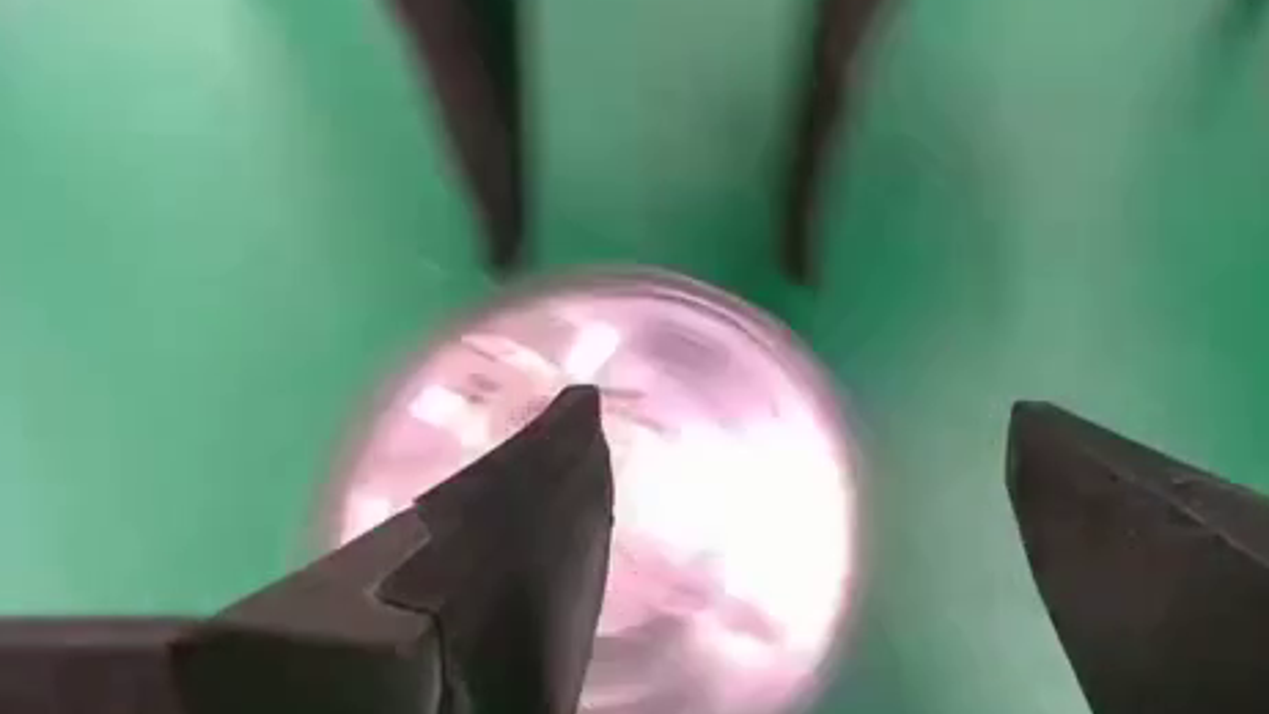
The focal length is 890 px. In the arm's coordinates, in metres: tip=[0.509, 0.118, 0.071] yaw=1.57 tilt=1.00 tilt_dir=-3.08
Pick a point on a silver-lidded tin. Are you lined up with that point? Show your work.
Silver-lidded tin: at (729, 594)
Spot straight below the gripper: (823, 568)
Error right in the picture ≈ -0.016 m
Error up in the picture ≈ -0.005 m
Picture right, in the arm's axes = (cos(yaw), sin(yaw)) = (cos(1.57), sin(1.57)) = (0.001, 1.000)
Picture up, in the arm's axes = (-sin(yaw), cos(yaw)) = (-1.000, 0.001)
Move = error right * picture right + error up * picture up = -0.016 * (0.001, 1.000) + (-0.005) * (-1.000, 0.001) = (0.005, -0.016) m
New position = tip + move = (0.509, 0.118) + (0.005, -0.016) = (0.514, 0.102) m
Length of the move = sqrt(0.005^2 + (-0.016)^2) = 0.017 m
Lined up (within 0.02 m)? 0.017 < 0.02, so yes
